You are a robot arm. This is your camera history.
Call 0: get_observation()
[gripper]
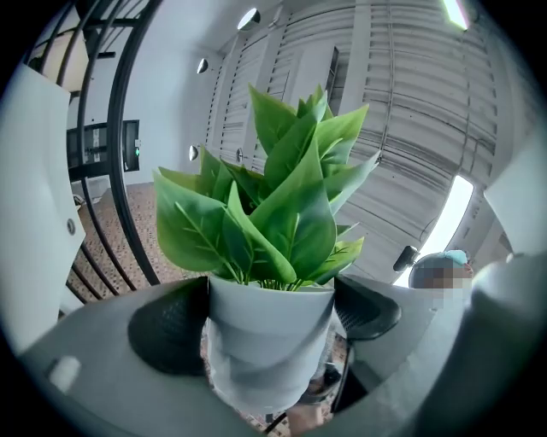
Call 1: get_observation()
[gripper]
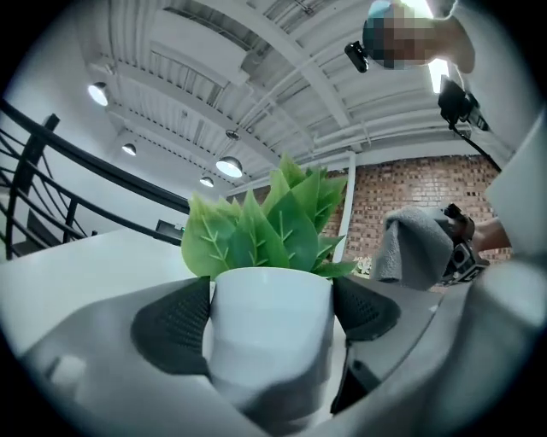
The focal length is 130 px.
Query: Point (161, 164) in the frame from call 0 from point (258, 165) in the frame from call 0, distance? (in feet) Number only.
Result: 14.1
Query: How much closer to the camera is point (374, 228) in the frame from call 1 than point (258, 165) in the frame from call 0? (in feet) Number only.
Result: 4.2
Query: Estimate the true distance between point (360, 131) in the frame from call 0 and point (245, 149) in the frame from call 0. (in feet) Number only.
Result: 7.0
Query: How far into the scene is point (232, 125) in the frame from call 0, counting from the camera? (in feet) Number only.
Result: 10.3
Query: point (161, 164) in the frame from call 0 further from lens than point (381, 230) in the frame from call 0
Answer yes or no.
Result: yes
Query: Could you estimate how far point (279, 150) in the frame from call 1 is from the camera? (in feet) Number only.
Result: 9.7
